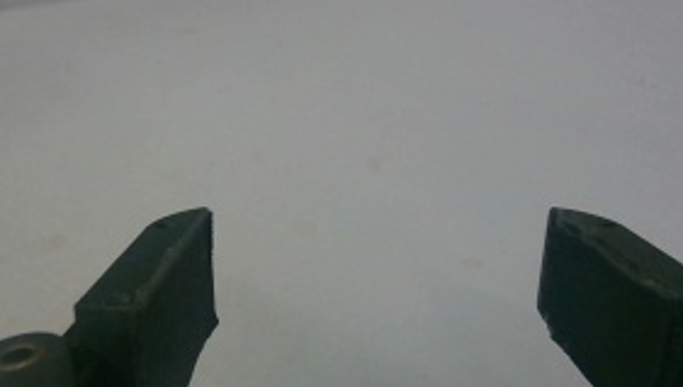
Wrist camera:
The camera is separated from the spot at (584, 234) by 4 in.
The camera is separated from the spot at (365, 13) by 12 in.
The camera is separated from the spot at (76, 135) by 9 in.
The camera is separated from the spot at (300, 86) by 10 in.
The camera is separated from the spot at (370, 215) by 7 in.
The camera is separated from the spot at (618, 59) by 10 in.
